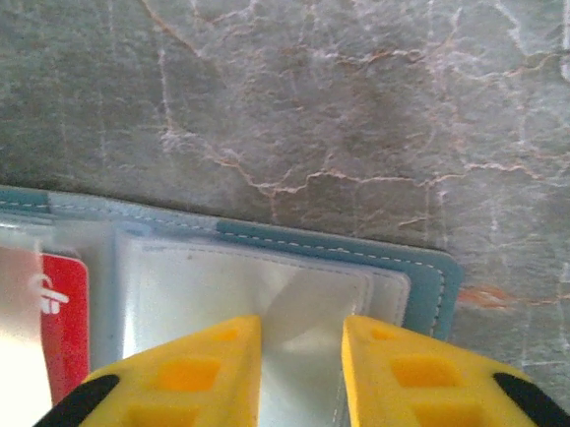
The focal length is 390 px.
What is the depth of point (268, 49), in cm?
8.2
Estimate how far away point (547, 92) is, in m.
0.078
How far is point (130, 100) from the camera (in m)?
0.088
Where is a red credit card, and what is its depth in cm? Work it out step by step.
Position in the image: (64, 286)
Edges: (41, 329), (87, 326)
Size in the image = sqrt((87 - 41)^2 + (329 - 326)^2) = 46 px
True size: about 1.2 cm
Depth = focal length * true size / size in the image = 390 * 1.2 / 46 = 10.2 cm
